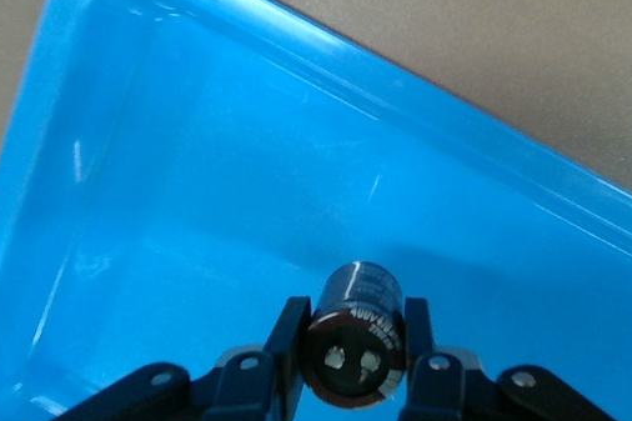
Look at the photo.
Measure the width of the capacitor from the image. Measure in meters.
0.028
